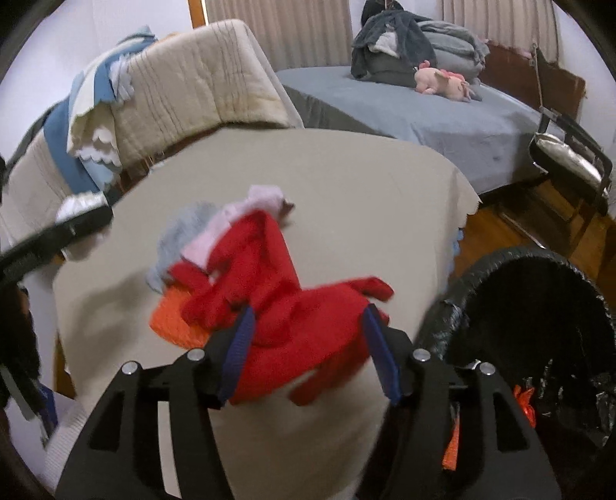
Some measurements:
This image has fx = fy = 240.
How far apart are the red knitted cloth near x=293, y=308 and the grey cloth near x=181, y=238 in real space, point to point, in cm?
Roughly 13.8 centimeters

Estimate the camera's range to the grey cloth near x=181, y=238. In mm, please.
Roughly 206 millimeters

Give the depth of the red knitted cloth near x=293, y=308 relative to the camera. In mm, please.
Roughly 145 millimeters

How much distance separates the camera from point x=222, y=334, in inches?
Roughly 3.6 inches

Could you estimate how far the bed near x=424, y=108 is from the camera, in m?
Roughly 0.651 meters

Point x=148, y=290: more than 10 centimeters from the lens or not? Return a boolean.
True

